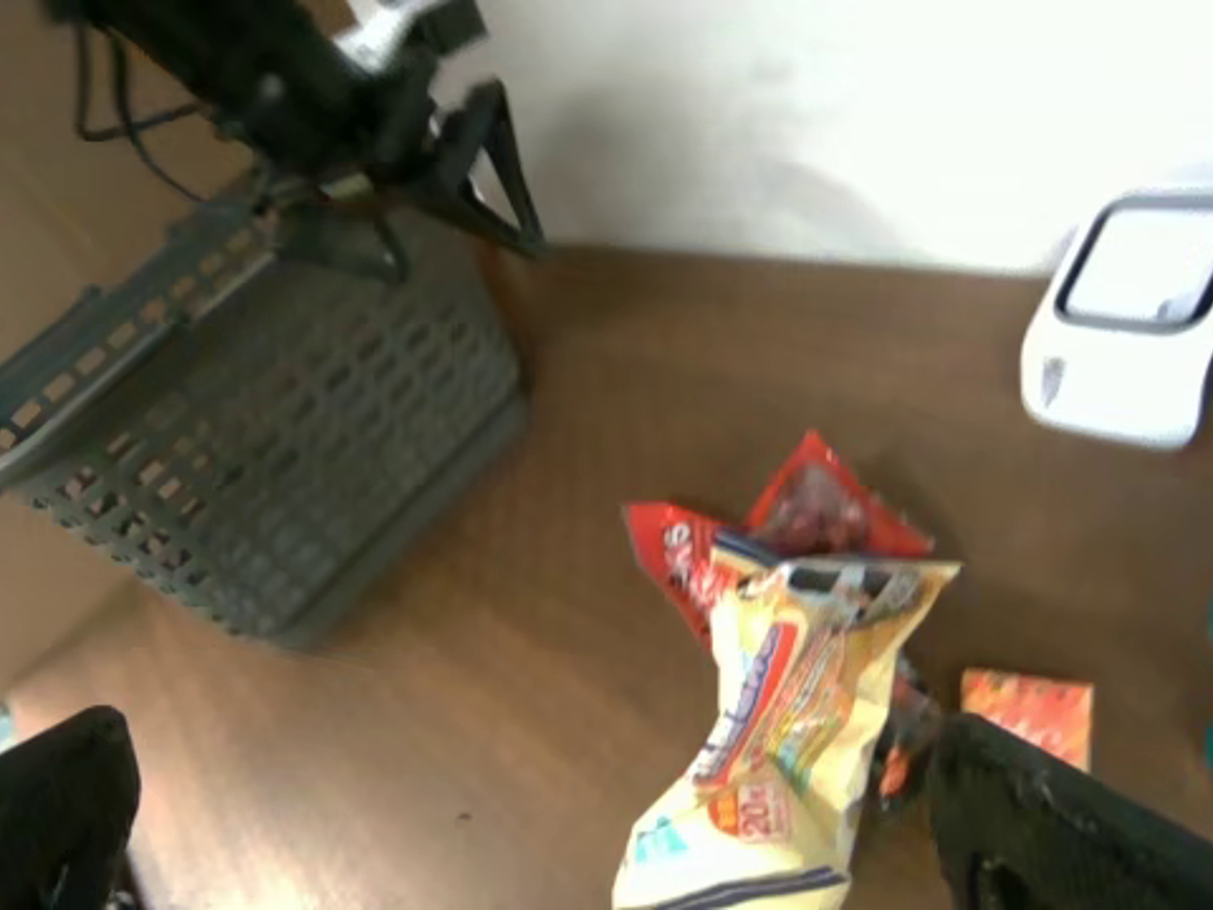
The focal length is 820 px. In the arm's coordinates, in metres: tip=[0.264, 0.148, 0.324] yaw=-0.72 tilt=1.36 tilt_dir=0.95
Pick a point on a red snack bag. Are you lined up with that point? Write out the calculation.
Red snack bag: pixel (820, 514)
Where the gripper would land if lowered straight down: below the picture
Error right in the picture ~ 0.048 m
Error up in the picture ~ 0.304 m
Picture right, in the arm's axes = (cos(yaw), sin(yaw)) = (cos(-0.72), sin(-0.72)) = (0.752, -0.659)
Picture up, in the arm's axes = (-sin(yaw), cos(yaw)) = (0.659, 0.752)
Move = error right * picture right + error up * picture up = 0.048 * (0.752, -0.659) + 0.304 * (0.659, 0.752) = (0.236, 0.197) m
New position = tip + move = (0.264, 0.148) + (0.236, 0.197) = (0.500, 0.345) m
Distance to move = sqrt(0.236**2 + 0.197**2) = 0.307 m
Lined up (within 0.02 m)? 0.307 >= 0.02, so no
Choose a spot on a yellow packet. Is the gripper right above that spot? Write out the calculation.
Yellow packet: pixel (746, 832)
Where the gripper would land if lowered straight down: below the picture
Error right in the picture ~ -0.028 m
Error up in the picture ~ 0.118 m
Picture right, in the arm's axes = (cos(yaw), sin(yaw)) = (cos(-0.72), sin(-0.72)) = (0.752, -0.659)
Picture up, in the arm's axes = (-sin(yaw), cos(yaw)) = (0.659, 0.752)
Move = error right * picture right + error up * picture up = -0.028 * (0.752, -0.659) + 0.118 * (0.659, 0.752) = (0.057, 0.107) m
New position = tip + move = (0.264, 0.148) + (0.057, 0.107) = (0.321, 0.255) m
Distance to move = sqrt(0.057**2 + 0.107**2) = 0.121 m
Lined up (within 0.02 m)? 0.121 >= 0.02, so no
